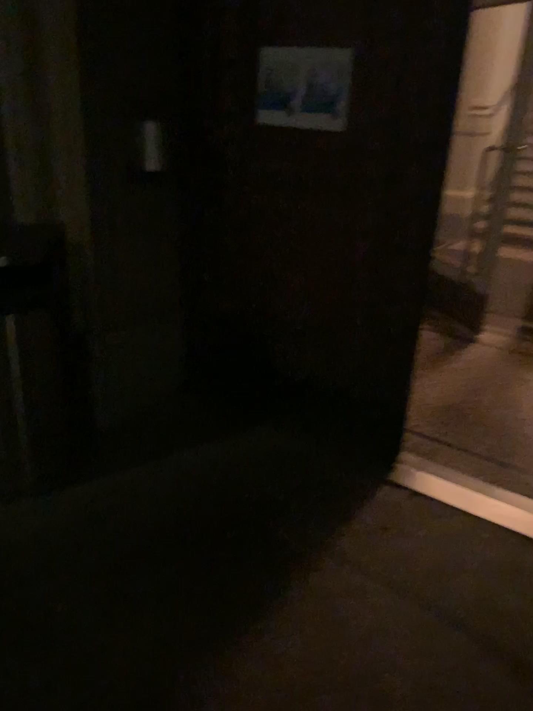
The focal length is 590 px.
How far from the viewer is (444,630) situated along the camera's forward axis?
1.89 metres

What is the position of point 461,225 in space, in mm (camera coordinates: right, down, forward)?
(1313, -824, 3980)

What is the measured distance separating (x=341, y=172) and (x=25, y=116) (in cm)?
129

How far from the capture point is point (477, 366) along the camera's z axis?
381 cm

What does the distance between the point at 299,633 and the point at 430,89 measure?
1.87 m

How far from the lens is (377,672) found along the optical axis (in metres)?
1.75

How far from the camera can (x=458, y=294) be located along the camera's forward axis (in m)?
4.12

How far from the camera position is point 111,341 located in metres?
2.85

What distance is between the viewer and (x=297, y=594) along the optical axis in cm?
199

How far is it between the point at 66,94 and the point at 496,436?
8.35 feet

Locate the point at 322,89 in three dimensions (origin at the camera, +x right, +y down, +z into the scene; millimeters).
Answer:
(223, -1017, 2330)

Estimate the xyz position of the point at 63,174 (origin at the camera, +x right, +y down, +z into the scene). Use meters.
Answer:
(-0.83, -0.71, 2.43)

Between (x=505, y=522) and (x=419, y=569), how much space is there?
48 cm

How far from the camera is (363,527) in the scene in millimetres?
2316

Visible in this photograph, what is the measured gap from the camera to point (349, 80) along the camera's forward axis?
2.25 metres

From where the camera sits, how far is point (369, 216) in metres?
2.37
